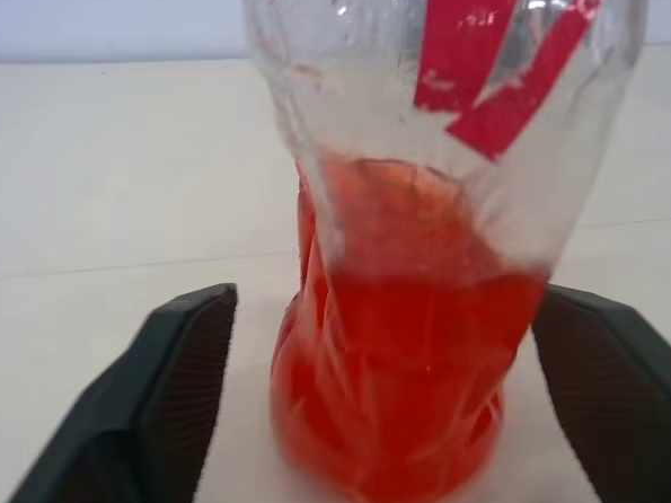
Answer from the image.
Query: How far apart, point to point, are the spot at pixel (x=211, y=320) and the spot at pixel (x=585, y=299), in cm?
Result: 7.0 cm.
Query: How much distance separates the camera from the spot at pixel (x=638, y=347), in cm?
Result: 6.6 cm.
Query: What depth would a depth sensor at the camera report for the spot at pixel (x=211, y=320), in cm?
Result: 8.3 cm.
